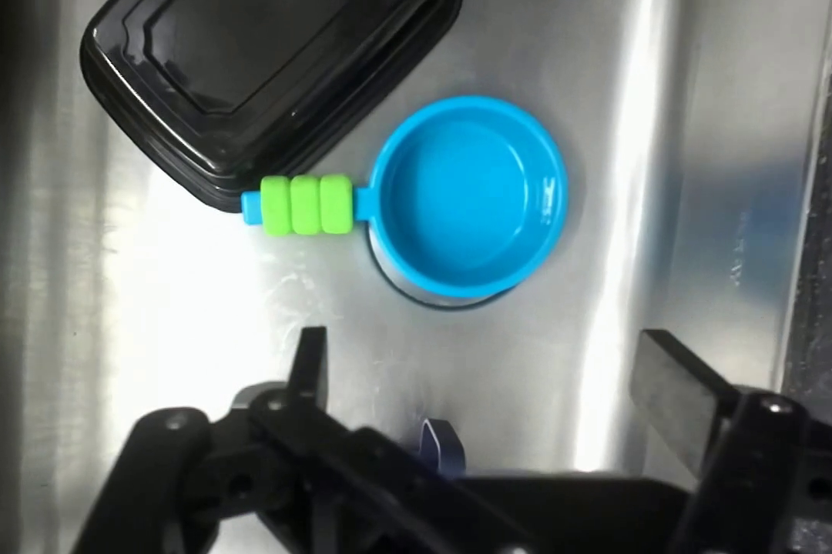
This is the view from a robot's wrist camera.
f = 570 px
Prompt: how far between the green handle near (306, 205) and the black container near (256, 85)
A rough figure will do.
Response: 0.07 metres

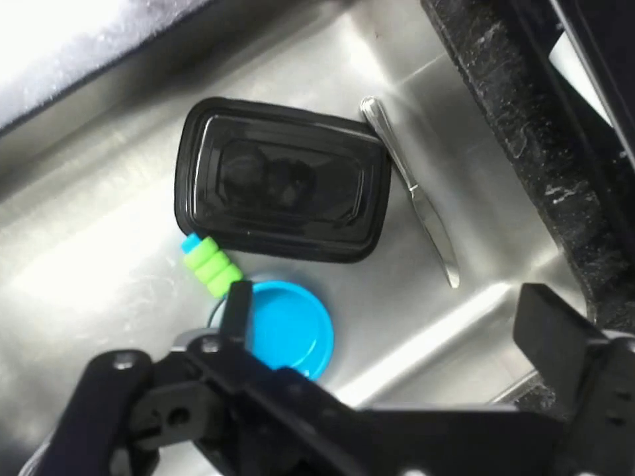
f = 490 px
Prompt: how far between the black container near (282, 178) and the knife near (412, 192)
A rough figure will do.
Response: 0.15 metres

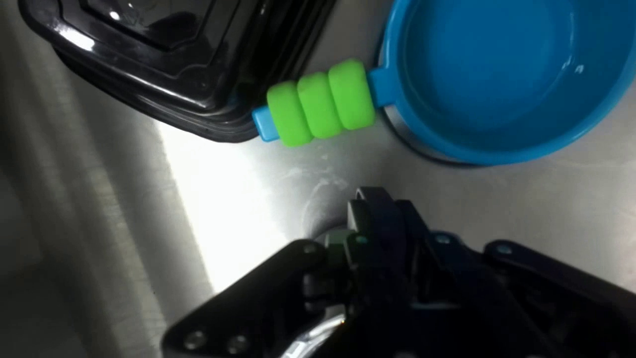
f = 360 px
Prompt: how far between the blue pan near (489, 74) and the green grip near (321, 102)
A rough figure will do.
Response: 0.10 metres

